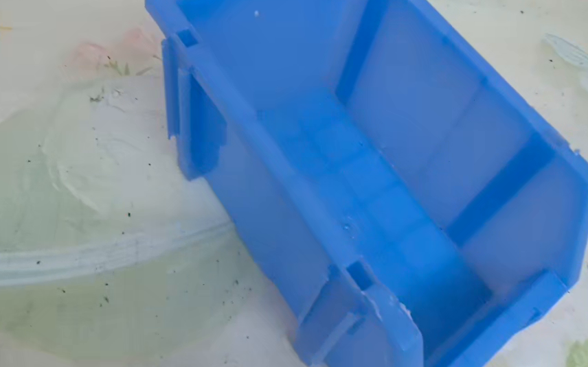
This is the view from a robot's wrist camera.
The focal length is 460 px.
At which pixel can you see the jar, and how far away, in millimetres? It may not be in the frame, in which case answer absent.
absent
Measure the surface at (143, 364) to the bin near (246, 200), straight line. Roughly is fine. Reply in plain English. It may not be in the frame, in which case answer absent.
100 millimeters
